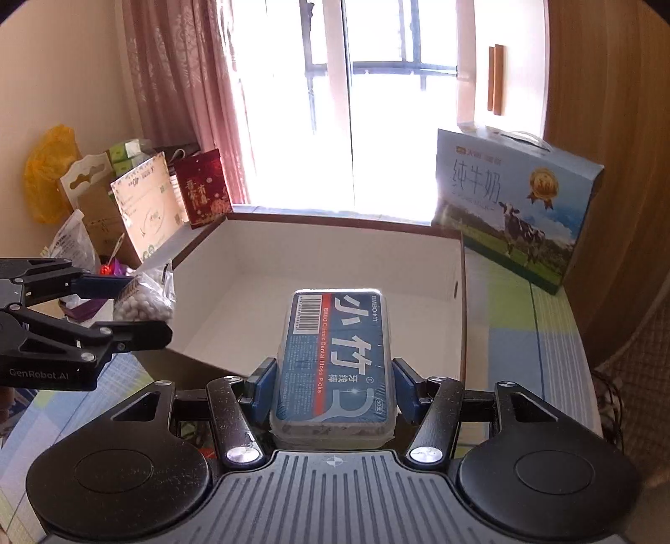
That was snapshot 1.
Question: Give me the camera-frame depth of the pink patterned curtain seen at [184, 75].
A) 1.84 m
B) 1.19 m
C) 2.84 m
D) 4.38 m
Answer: B

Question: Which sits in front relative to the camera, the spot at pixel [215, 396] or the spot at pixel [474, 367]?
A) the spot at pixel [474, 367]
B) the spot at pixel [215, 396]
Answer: B

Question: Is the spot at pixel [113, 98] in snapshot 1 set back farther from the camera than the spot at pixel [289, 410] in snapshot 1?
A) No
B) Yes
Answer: B

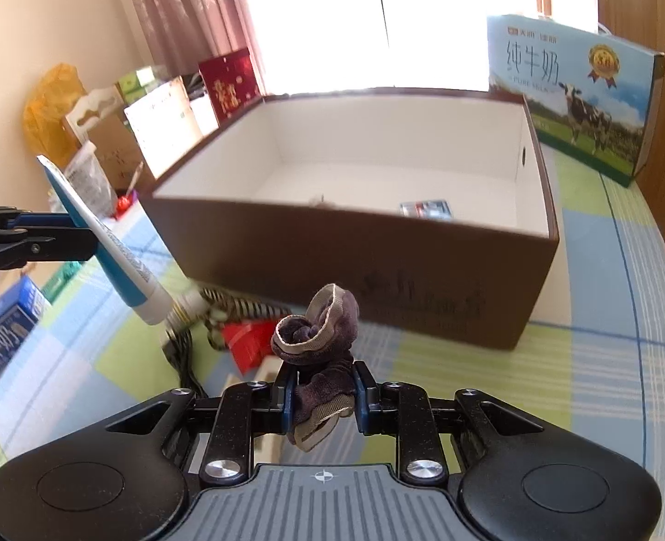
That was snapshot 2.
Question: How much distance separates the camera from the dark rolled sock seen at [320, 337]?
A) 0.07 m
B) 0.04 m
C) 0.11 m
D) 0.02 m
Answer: C

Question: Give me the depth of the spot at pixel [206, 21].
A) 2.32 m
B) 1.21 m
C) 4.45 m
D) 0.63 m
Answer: B

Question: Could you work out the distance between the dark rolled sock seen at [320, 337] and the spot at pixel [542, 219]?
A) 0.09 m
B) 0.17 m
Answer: B

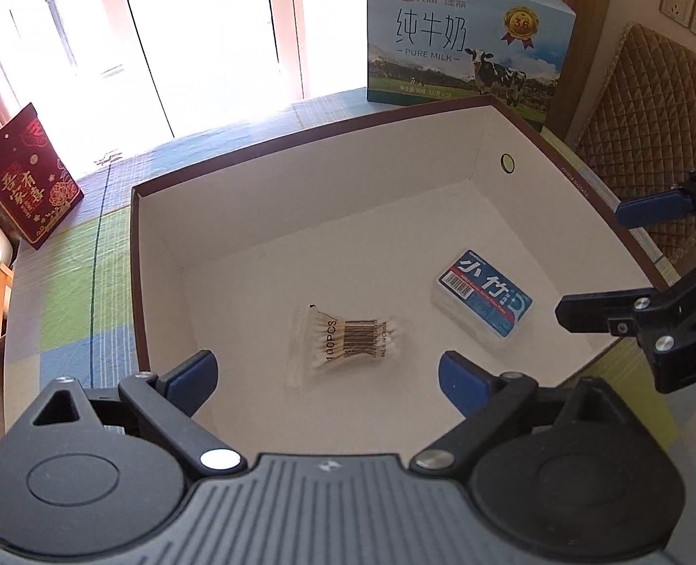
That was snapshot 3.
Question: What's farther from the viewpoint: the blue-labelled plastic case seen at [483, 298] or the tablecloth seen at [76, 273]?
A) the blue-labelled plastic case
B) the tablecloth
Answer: B

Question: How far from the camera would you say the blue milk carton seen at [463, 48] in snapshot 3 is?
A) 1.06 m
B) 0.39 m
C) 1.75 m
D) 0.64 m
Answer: B

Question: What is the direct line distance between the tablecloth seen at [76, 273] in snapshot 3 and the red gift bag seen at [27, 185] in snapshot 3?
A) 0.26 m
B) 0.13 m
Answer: B

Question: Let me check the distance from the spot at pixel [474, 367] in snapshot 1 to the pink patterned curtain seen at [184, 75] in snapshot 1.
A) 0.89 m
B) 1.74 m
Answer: B

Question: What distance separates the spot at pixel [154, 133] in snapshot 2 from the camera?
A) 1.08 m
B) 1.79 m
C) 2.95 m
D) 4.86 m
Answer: A

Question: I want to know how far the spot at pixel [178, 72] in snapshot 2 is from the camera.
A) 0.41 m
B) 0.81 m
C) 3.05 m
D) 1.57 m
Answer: D

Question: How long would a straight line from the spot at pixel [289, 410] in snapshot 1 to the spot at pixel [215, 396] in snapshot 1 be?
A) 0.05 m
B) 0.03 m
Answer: B

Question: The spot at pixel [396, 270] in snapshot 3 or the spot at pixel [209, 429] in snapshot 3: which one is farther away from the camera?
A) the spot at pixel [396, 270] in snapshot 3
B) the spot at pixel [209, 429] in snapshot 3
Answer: A

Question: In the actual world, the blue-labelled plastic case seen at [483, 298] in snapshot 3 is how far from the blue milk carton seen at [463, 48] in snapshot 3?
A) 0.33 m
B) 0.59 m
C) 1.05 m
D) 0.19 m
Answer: A

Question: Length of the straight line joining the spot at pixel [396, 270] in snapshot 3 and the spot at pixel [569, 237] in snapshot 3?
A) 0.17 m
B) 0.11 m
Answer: A

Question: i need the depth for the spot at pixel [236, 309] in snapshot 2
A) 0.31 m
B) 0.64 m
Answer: A

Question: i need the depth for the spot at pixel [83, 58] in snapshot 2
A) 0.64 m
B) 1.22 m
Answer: B

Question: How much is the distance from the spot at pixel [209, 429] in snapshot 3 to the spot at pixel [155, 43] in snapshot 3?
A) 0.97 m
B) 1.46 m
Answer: B

